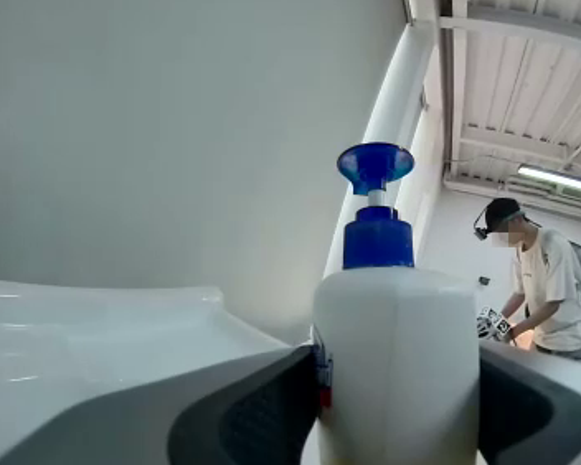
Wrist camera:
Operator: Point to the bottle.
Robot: (395, 426)
